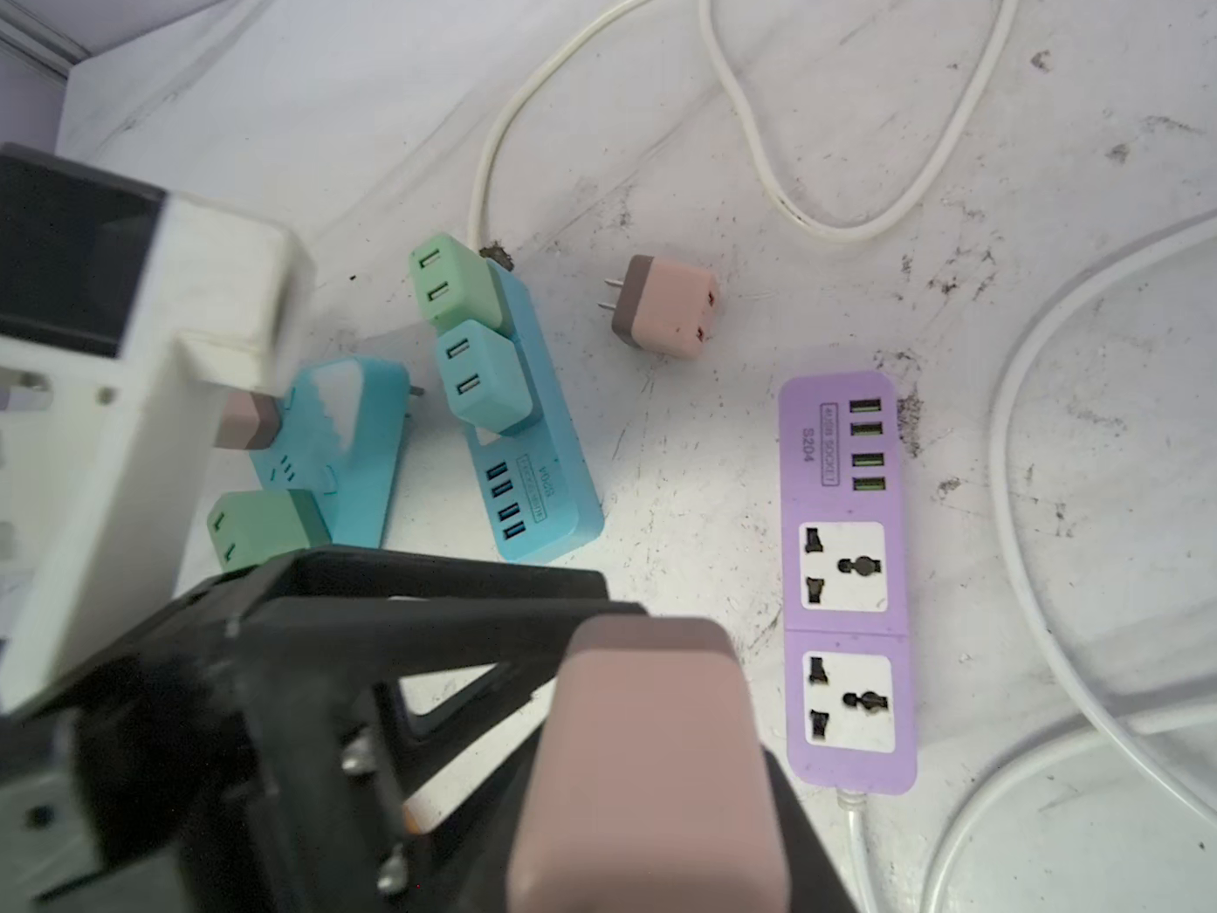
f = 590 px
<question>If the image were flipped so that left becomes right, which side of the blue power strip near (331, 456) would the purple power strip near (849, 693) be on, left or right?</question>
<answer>Left.</answer>
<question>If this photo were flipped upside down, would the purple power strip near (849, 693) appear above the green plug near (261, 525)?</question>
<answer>Yes.</answer>
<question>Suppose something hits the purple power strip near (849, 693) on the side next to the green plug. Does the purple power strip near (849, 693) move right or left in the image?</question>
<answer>Right.</answer>
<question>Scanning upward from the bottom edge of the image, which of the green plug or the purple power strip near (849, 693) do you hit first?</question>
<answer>The purple power strip.</answer>
